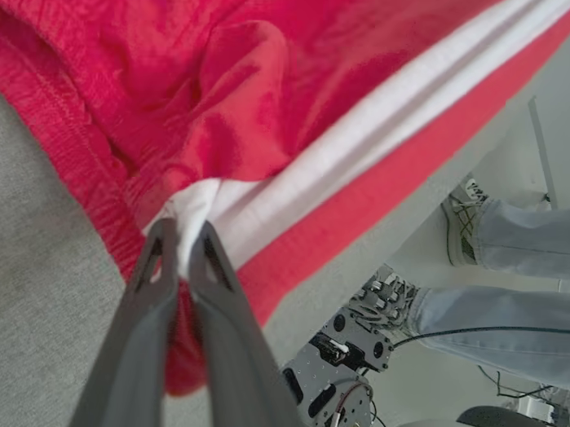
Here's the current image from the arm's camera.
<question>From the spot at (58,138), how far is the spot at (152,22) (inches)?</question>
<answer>2.5</answer>
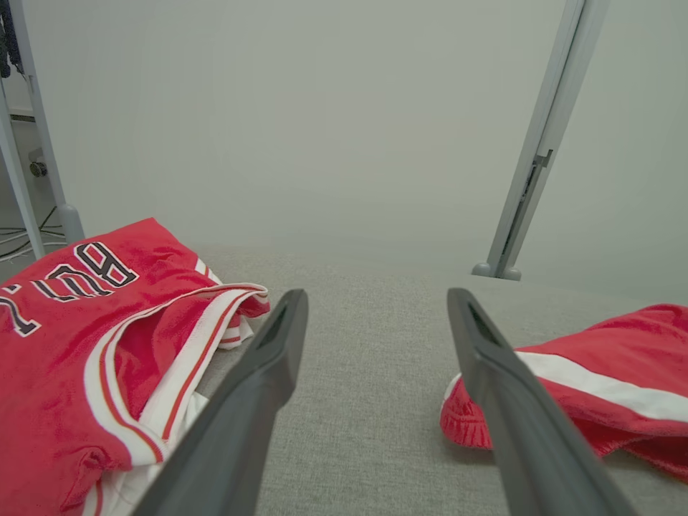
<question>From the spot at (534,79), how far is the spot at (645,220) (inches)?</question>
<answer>15.3</answer>
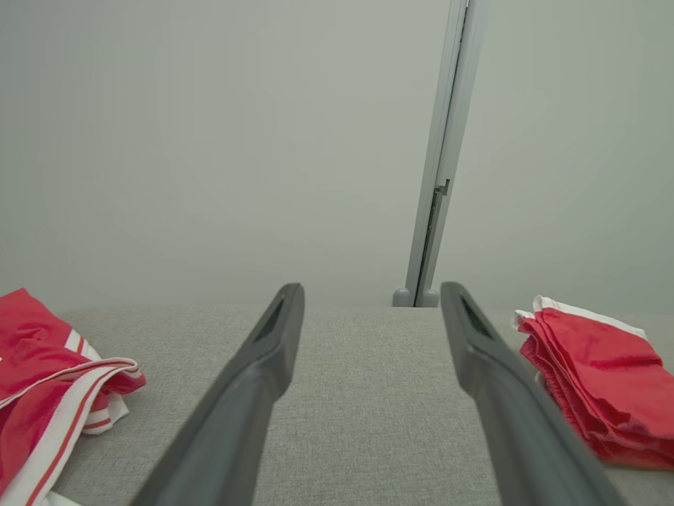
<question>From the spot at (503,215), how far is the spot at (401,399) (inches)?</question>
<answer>23.2</answer>
